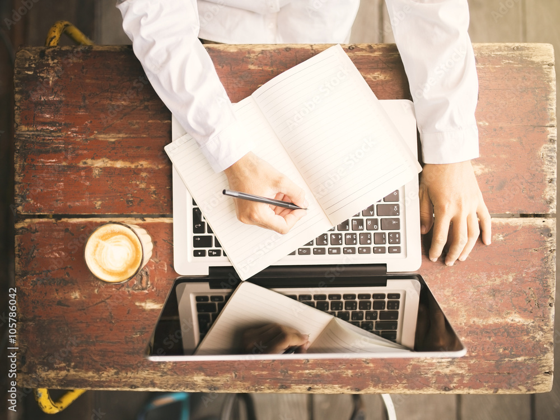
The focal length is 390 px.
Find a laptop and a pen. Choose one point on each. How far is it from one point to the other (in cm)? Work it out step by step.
Laptop: pixel (312, 270), depth: about 51.0 cm
Pen: pixel (261, 200), depth: about 47.4 cm
Difference across the image: about 11.1 cm
Depth difference = 51.0 - 47.4 = 3.6 cm
Straight-line distance = sqrt(difference across the image^2 + depth difference^2) = sqrt(11.1^2 + 3.6^2) = 11.7 cm
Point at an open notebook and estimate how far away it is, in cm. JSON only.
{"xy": [304, 157], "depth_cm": 51.4}
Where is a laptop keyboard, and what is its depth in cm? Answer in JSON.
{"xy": [334, 240], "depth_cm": 51.6}
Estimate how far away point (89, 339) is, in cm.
52.7
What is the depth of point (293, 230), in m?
0.507
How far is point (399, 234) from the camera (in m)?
0.520
